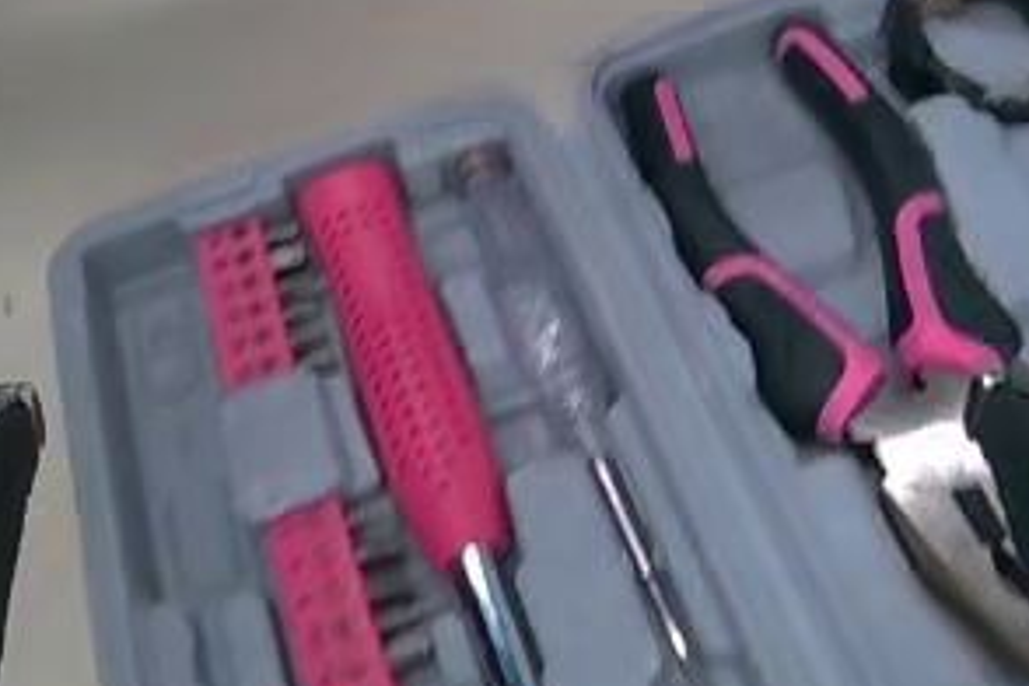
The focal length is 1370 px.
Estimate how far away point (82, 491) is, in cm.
27.4
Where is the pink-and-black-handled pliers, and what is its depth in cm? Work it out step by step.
Pixel: (831, 393)
Edges: (773, 411), (996, 300)
Span in the image = √((996 - 773)² + (411 - 300)²) = 249 px
Real span ≈ 4.7 cm
Distance = focal length · real span / span in the image = 1370 · 4.7 / 249 = 25.9 cm
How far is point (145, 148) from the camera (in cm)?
35.9
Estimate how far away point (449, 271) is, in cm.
29.9
